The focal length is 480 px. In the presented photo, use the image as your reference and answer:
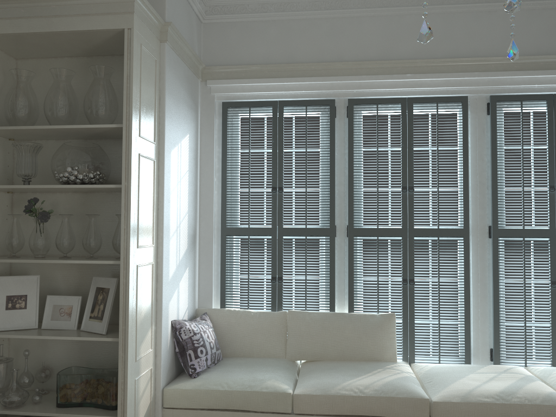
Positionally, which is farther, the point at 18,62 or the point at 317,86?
the point at 317,86

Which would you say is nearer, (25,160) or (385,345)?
(25,160)

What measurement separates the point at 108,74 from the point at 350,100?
67.9 inches

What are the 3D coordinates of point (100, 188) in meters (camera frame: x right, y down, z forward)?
(-0.98, -0.11, 2.66)

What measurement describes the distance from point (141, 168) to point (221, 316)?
1.39 metres

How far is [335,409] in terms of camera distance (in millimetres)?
2771

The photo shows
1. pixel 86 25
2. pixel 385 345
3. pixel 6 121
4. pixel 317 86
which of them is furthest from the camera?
pixel 317 86

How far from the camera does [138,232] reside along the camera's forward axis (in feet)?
8.56

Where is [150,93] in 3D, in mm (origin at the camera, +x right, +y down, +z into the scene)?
(-740, -671, 2800)

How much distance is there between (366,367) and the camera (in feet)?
10.5

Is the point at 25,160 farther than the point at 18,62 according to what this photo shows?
No

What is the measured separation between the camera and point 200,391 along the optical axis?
2.86 metres

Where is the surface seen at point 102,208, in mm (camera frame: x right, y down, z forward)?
(-1070, 2, 2934)

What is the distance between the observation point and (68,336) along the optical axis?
259 cm

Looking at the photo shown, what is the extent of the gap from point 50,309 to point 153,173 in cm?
98

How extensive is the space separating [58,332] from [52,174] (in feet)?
2.91

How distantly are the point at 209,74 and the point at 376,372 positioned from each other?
97.5 inches

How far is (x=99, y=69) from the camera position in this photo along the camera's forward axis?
2.73m

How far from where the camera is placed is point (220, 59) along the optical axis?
3737mm

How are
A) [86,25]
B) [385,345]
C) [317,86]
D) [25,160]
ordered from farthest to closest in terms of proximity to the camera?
[317,86], [385,345], [25,160], [86,25]

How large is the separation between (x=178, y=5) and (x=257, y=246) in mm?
1761

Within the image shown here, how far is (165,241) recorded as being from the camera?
2.94 m

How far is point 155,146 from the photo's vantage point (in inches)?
113
